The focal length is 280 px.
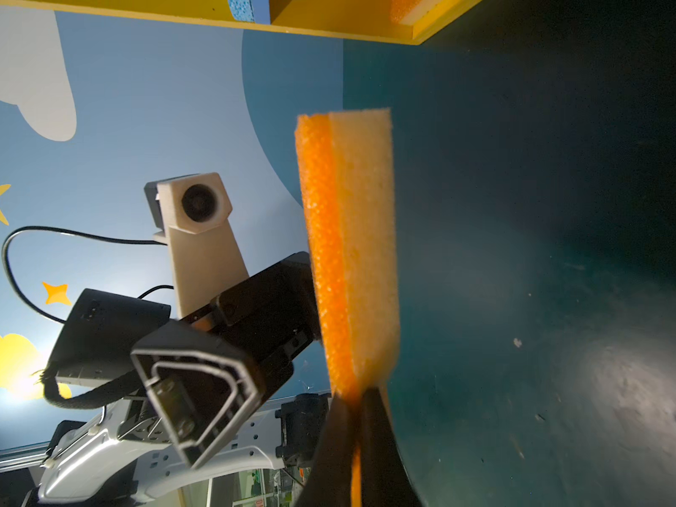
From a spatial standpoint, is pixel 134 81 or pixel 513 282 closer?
pixel 513 282

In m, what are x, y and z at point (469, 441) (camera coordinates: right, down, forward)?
(0.102, 0.136, 0.226)

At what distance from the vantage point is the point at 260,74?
1.864 feet

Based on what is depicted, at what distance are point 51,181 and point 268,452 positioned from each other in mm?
639

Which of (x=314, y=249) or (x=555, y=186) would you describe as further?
(x=555, y=186)

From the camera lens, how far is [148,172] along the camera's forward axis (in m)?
0.60

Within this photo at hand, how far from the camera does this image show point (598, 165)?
114 millimetres

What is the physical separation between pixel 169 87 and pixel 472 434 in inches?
27.51

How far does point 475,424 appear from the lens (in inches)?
8.46

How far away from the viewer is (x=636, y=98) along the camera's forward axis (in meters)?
0.10

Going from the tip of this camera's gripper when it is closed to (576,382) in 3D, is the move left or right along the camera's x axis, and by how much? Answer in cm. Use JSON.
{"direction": "right", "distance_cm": 11.0}

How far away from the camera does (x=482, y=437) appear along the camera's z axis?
0.21m

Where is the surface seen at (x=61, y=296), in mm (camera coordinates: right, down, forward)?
(-618, 89, 672)

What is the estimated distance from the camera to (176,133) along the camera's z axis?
0.58 meters

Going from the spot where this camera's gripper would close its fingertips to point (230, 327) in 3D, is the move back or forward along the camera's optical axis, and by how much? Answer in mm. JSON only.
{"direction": "forward", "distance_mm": 83}

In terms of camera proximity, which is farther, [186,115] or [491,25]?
[186,115]

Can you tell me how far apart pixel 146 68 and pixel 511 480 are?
0.75m

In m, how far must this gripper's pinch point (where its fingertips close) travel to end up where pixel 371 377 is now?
0.02

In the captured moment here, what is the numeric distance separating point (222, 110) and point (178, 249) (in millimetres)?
512

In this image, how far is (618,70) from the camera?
102 millimetres

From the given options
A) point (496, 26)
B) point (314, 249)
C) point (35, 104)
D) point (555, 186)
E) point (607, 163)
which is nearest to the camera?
point (314, 249)

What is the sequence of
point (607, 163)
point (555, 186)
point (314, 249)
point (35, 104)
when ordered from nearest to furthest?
point (314, 249) < point (607, 163) < point (555, 186) < point (35, 104)

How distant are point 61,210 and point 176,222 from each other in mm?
655

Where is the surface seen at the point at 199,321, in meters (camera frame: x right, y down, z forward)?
(-0.083, 0.038, 0.178)

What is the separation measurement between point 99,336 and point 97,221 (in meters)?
0.56

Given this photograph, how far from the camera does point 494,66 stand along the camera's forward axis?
16.4cm

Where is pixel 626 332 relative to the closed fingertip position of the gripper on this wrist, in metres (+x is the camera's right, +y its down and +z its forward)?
(0.112, -0.014, 0.014)
